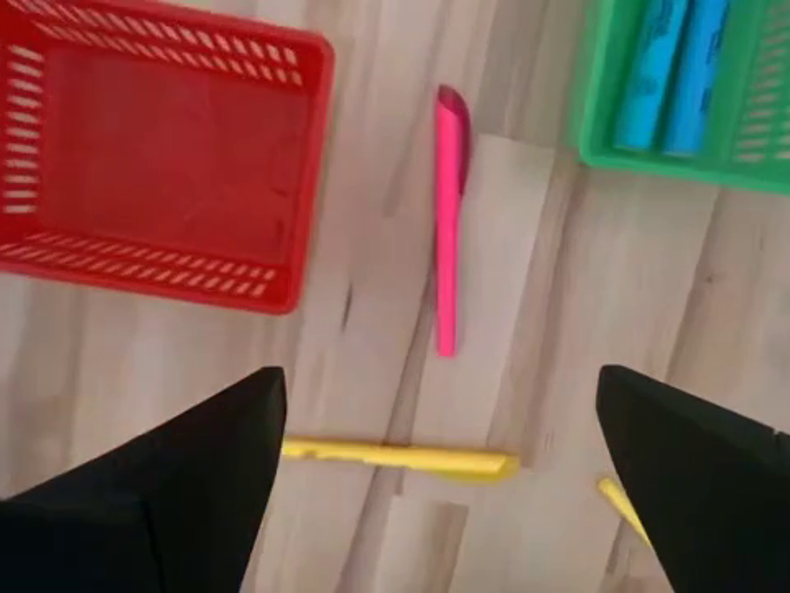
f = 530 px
(1) To reach the yellow marker at pixel column 395, row 458, how far do I go left or right, up or down, forward or back in millimeters?
Solution: left by 13 mm, down by 127 mm, forward by 152 mm
(2) my fingertips and the pink marker at pixel column 446, row 214: how far apart in millimeters?
Solution: 173 mm
